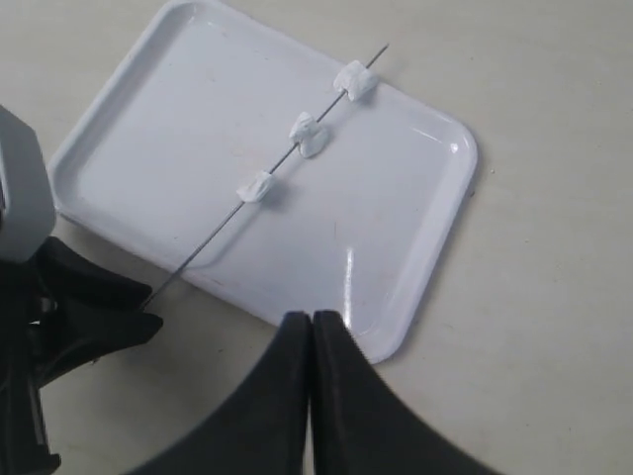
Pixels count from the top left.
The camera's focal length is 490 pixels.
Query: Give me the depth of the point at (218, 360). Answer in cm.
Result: 31.6cm
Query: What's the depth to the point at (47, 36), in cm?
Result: 37.1cm
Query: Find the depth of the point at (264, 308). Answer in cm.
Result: 32.4cm
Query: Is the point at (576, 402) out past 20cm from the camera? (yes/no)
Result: Yes
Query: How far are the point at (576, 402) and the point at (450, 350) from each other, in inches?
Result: 3.5in
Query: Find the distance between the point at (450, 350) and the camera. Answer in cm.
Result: 33.0cm
